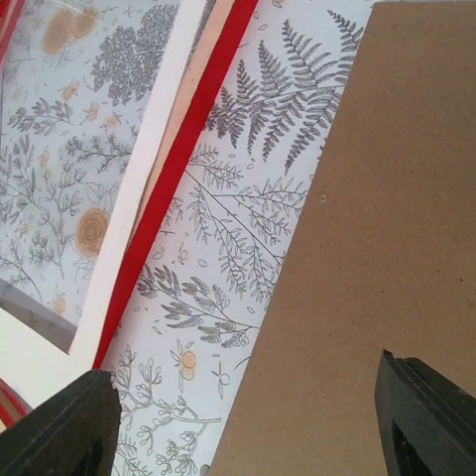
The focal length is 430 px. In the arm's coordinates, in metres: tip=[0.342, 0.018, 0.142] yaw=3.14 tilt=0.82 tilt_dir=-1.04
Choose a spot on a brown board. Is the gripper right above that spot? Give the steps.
Brown board: at (472, 255)
Where the gripper would land: (383, 367)
Gap right in the image ≈ 0.045 m
Gap up in the image ≈ 0.049 m
Image right, in the arm's axes = (cos(yaw), sin(yaw)) = (cos(3.14), sin(3.14)) = (-1.000, 0.002)
Image up, in the arm's axes = (-sin(yaw), cos(yaw)) = (-0.002, -1.000)
Move = gap right × image right + gap up × image up = 0.045 × (-1.000, 0.002) + 0.049 × (-0.002, -1.000) = (-0.045, -0.049) m
New position = tip + move = (0.342, 0.018) + (-0.045, -0.049) = (0.297, -0.031) m
Length of the move = √((-0.045)² + (-0.049)²) = 0.067 m
Lined up (within 0.02 m)? 0.067 ≥ 0.02, so no
